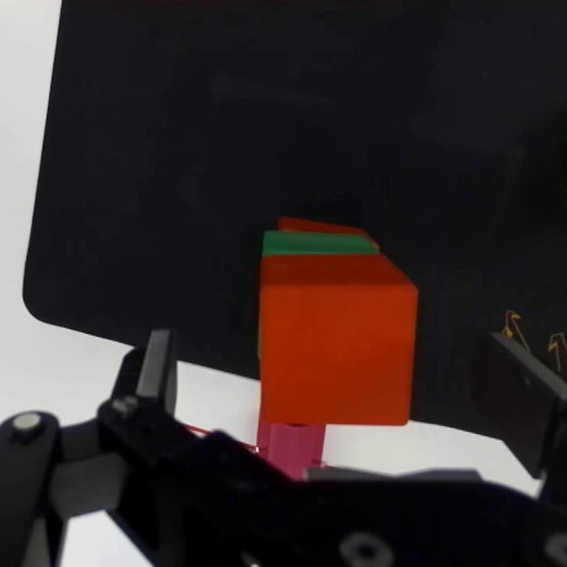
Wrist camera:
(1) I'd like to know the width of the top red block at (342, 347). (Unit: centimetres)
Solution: Side to side, the width of the top red block at (342, 347) is about 4.9 centimetres.
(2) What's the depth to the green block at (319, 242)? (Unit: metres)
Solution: In this image, the depth of the green block at (319, 242) is roughly 0.241 metres.
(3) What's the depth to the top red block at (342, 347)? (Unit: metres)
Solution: In camera coordinates, the top red block at (342, 347) has a depth of 0.177 metres.
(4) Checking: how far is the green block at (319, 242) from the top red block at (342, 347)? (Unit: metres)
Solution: The estimated distance from the top red block at (342, 347) to the green block at (319, 242) is 0.076 metres.
